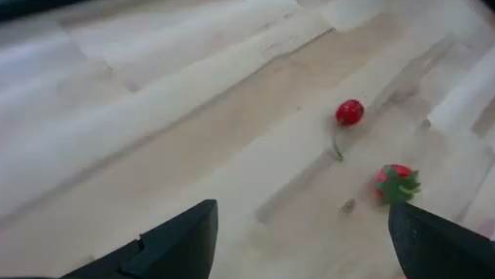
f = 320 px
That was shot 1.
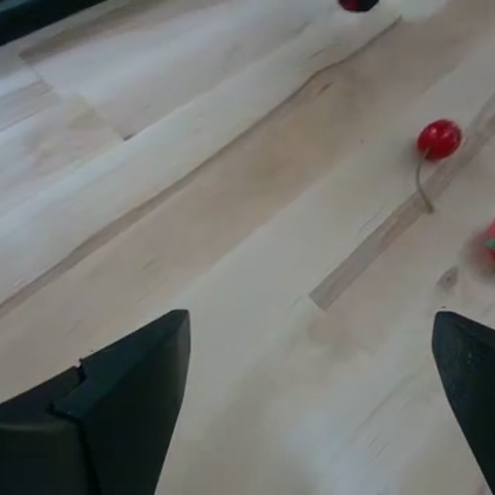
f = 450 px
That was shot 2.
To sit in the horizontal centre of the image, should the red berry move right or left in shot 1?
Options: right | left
left

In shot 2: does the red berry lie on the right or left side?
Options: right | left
right

